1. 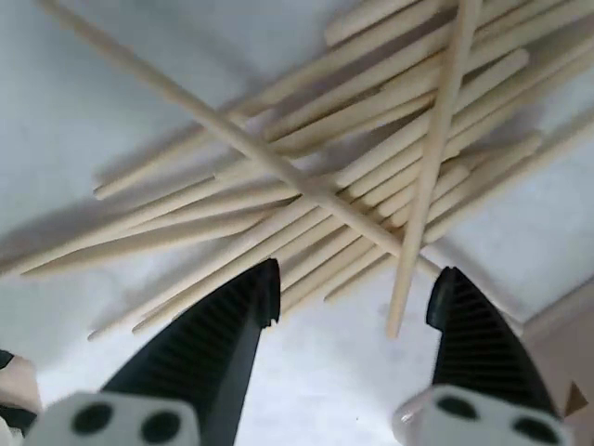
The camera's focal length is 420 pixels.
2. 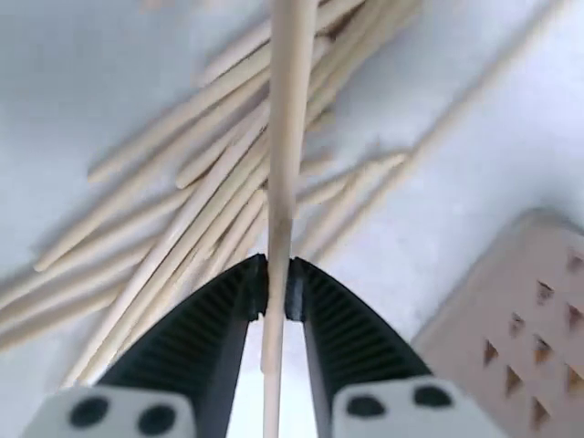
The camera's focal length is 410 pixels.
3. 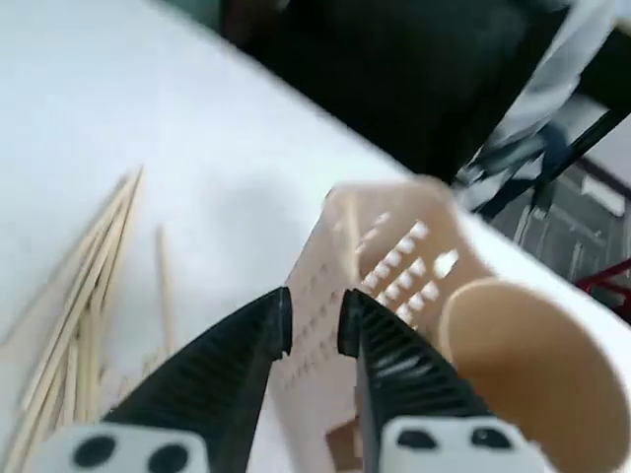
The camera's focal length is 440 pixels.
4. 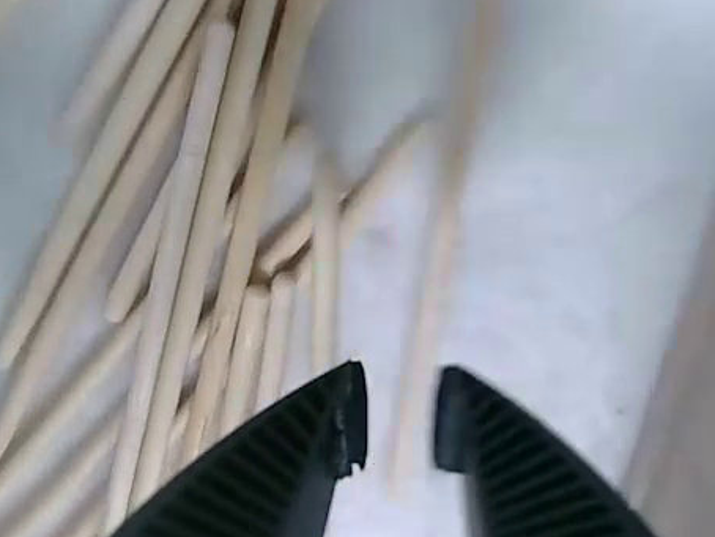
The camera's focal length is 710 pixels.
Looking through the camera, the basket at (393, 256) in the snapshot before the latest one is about 271mm away.
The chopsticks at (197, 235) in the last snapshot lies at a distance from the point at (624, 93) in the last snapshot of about 97mm.
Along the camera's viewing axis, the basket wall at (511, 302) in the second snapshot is 163mm out.
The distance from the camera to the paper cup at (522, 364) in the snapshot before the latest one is 194mm.
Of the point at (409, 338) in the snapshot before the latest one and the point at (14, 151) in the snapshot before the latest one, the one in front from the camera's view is the point at (409, 338) in the snapshot before the latest one.
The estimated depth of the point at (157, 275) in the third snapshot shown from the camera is 323mm.
